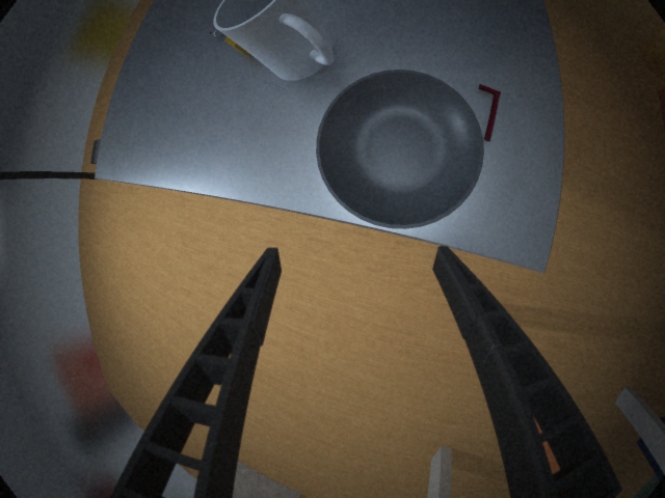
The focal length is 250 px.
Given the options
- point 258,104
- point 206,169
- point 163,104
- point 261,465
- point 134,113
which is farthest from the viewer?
point 261,465

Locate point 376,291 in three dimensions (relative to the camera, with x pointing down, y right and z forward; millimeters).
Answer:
(180, 189, 1048)

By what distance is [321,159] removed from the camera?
19.8 cm

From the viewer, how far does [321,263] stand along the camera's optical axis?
1119 mm

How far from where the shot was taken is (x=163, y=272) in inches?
61.81

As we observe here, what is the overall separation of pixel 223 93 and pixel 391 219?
0.859ft

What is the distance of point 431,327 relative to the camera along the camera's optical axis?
98.2 centimetres

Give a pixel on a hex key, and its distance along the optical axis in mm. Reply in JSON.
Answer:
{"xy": [493, 110], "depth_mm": 160}

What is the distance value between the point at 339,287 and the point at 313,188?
2.973 ft

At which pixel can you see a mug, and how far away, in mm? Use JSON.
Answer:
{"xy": [277, 36], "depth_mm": 148}

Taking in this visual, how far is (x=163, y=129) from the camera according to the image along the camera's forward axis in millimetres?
303

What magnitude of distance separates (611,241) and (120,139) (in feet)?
5.815

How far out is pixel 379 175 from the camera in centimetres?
20.3

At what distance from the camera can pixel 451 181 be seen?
0.178 meters

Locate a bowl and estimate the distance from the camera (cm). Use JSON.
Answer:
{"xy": [400, 148], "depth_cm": 19.4}

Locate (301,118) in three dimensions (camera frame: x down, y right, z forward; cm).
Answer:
(-13.0, -3.1, 22.5)

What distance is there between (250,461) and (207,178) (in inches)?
97.08

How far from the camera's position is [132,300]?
1.859 metres

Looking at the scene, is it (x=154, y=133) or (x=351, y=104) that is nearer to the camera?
(x=351, y=104)

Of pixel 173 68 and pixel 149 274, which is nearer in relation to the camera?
pixel 173 68
